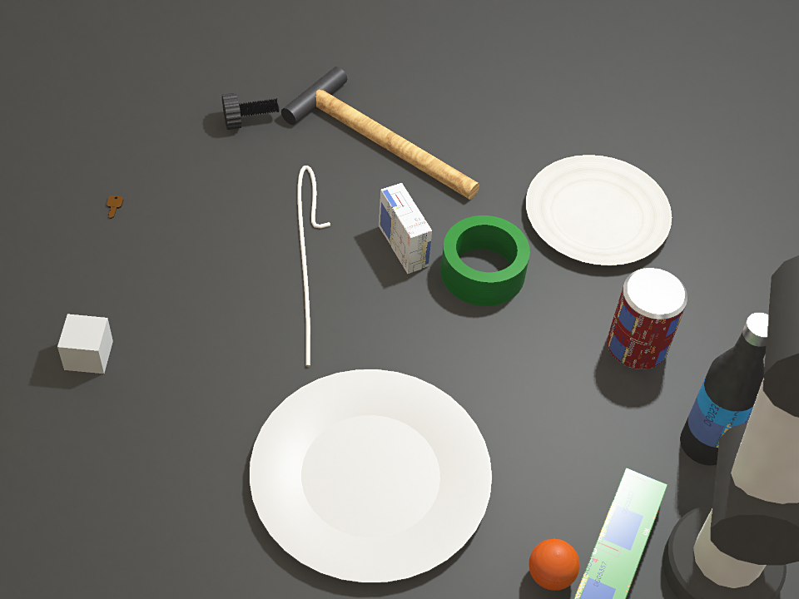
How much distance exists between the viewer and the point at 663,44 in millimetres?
1857

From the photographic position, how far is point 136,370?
1.463 metres

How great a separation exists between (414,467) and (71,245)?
527mm

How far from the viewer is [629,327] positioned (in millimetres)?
1445

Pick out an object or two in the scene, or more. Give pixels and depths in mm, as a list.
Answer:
- box [404, 228]: 1522 mm
- can [647, 318]: 1416 mm

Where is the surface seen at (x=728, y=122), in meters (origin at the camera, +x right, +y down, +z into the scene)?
(0.463, -0.249, 1.763)

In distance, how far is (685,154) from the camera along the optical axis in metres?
1.721

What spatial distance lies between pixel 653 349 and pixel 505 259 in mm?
234

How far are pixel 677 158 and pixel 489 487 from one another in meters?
0.595

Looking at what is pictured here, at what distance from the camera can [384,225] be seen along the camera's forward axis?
1592 millimetres

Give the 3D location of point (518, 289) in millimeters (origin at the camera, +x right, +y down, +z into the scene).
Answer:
(148, -12, 1555)

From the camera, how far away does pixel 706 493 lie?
1401mm

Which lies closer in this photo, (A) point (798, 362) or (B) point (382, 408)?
(A) point (798, 362)

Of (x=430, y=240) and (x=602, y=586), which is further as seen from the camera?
(x=430, y=240)

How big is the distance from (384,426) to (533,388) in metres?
0.186

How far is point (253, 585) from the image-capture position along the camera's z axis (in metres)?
1.309

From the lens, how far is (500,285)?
1516mm

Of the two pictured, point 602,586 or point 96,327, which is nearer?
point 602,586
